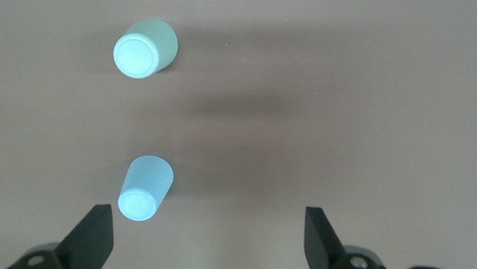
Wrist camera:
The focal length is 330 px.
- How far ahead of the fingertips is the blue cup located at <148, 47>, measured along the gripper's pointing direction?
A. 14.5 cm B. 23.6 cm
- B. 23.6 cm
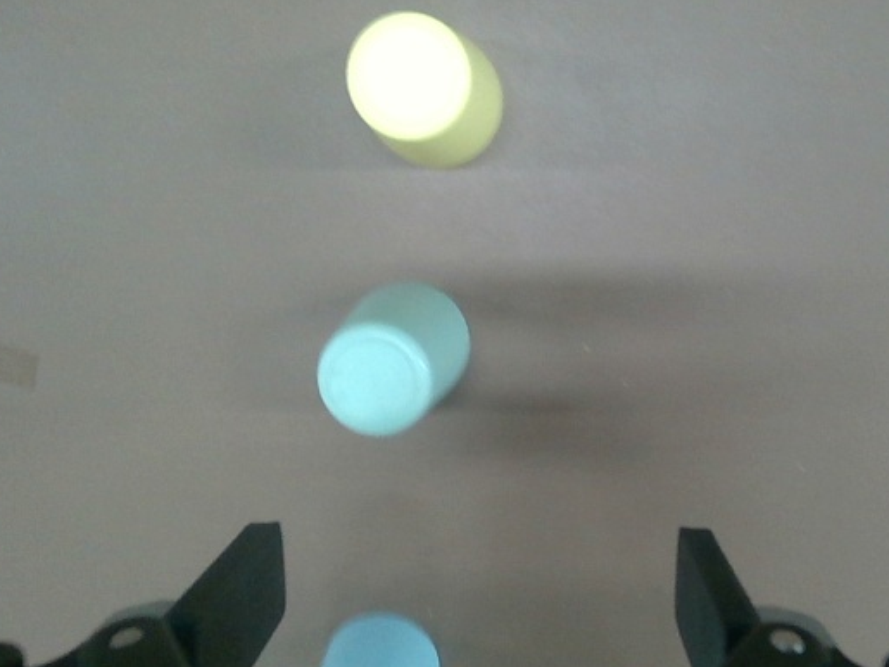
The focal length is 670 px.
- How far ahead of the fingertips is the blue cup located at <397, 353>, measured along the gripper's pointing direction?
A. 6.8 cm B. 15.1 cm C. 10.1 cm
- B. 15.1 cm
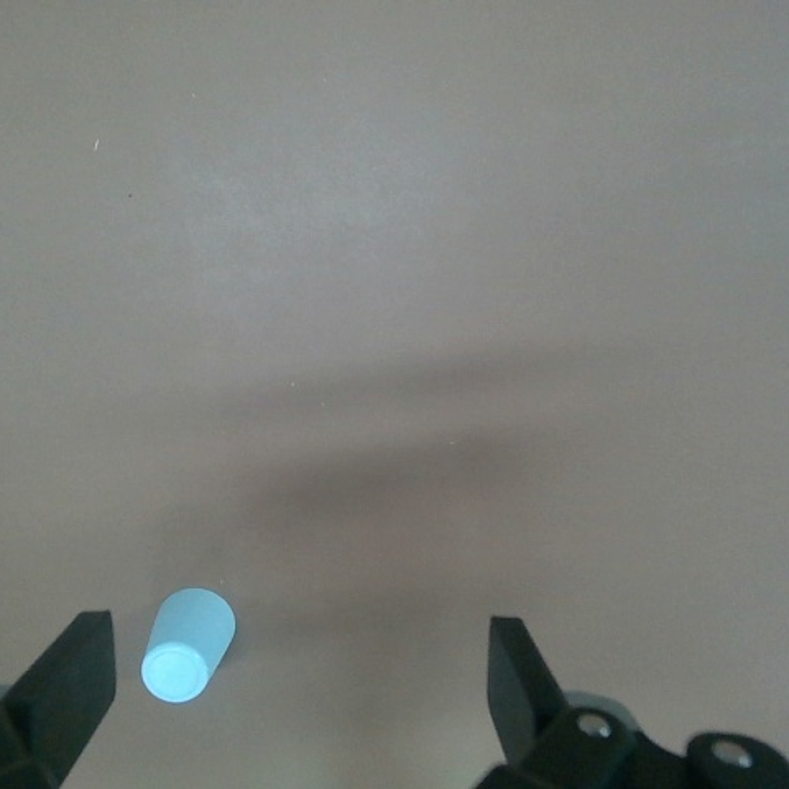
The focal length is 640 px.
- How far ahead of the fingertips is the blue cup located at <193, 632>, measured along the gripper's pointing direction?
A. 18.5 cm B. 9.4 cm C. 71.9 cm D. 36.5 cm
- D. 36.5 cm
